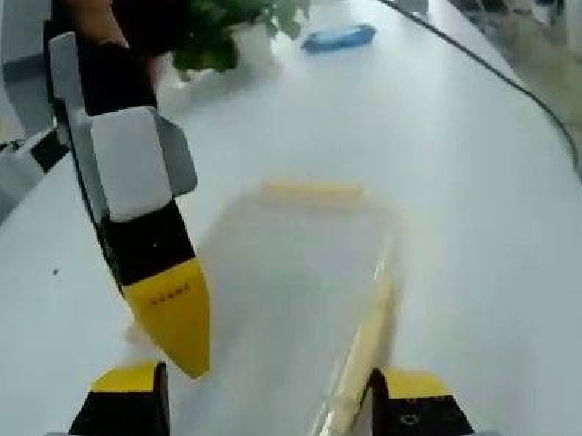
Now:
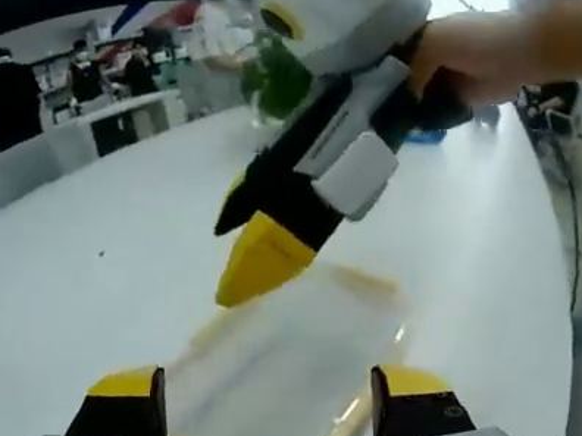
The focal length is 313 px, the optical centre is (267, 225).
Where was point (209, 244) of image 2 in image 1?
hidden
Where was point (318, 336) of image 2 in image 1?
[291, 283]
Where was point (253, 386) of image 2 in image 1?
[232, 366]
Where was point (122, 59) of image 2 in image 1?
hidden
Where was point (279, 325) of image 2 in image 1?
[244, 283]
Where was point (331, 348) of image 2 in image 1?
[310, 292]
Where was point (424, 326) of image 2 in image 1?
[413, 234]
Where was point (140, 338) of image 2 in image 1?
[106, 347]
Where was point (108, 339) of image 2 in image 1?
[77, 360]
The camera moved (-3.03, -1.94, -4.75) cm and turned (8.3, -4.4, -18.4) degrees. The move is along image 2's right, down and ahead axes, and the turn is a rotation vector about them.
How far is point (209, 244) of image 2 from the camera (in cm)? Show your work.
Same point in image 1: hidden, so can't triangulate
Estimated depth ~ 41.3 cm
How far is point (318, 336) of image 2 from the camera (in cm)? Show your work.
Same point in image 1: (291, 283)
Lens distortion: too large to triangulate
Estimated depth ~ 26.5 cm
